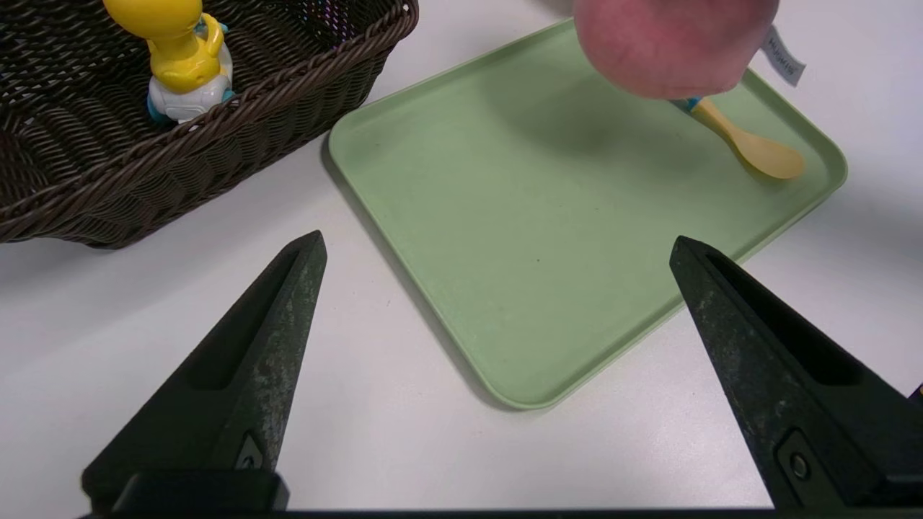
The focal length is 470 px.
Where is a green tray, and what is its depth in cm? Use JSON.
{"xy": [533, 179], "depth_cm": 37.5}
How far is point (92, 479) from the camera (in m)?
0.060
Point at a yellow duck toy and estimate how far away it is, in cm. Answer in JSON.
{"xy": [184, 34], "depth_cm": 29.2}
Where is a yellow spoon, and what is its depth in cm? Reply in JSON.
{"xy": [761, 152], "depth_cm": 39.8}
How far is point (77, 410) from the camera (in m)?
0.281
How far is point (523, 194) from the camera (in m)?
0.368
